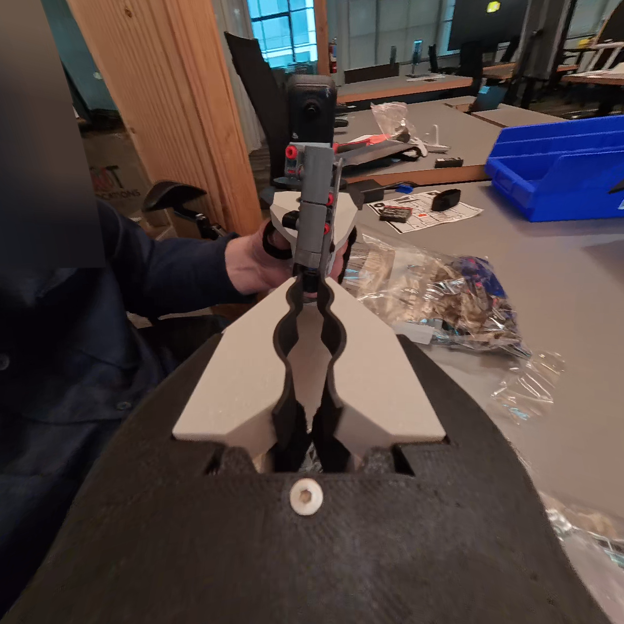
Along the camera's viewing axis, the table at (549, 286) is 34.1 centimeters out.
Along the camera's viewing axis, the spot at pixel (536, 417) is 23.0 centimeters out.
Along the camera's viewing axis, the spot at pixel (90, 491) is 5.4 centimeters out.
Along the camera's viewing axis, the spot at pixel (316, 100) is 23.3 centimeters out.
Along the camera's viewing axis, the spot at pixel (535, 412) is 23.2 centimeters out.
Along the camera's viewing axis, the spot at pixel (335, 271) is 27.6 centimeters out.
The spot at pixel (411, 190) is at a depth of 60.3 centimeters.
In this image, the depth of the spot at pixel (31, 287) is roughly 21.8 centimeters.
